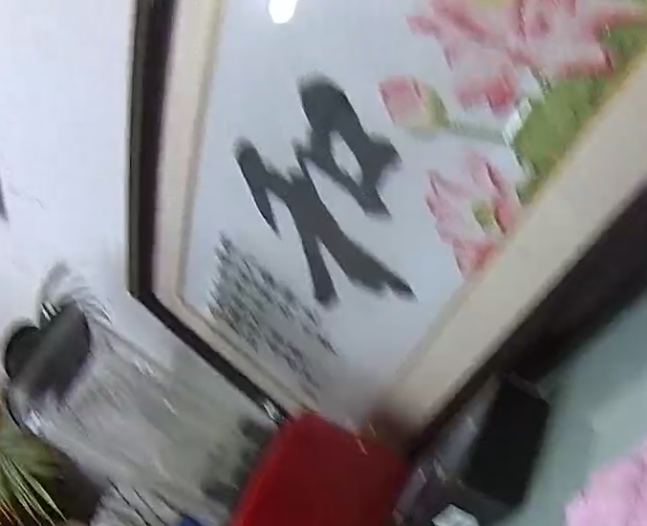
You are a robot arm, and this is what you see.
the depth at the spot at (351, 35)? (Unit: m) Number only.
0.474
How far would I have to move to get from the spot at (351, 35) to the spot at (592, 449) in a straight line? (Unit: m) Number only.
0.312
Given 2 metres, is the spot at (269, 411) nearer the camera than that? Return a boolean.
True
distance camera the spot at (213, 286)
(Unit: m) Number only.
0.815
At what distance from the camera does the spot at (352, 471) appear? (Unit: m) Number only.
0.658
